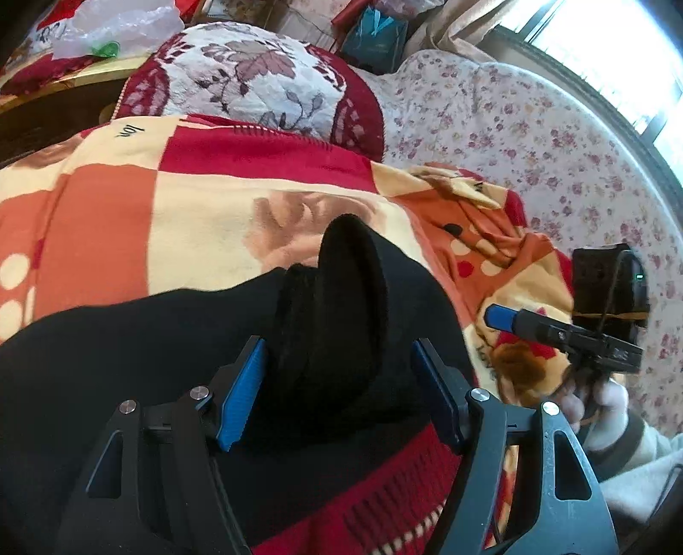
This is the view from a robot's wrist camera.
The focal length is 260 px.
So how far away from us is the flowered bedsheet at (533, 141) in this picture? Use a full sentence.
The range from the camera to the flowered bedsheet at (533, 141) is 392 millimetres.
Which is nearer to the camera, would you say: the floral red-and-white cushion at (256, 81) or the black pants at (179, 342)? Use a full sentence.
The nearer to the camera, of the floral red-and-white cushion at (256, 81) and the black pants at (179, 342), is the black pants.
Is it the point at (166, 165) or the point at (328, 101) that's farther from the camera? Use a full sentence.
Looking at the point at (166, 165) and the point at (328, 101), the one further back is the point at (328, 101).
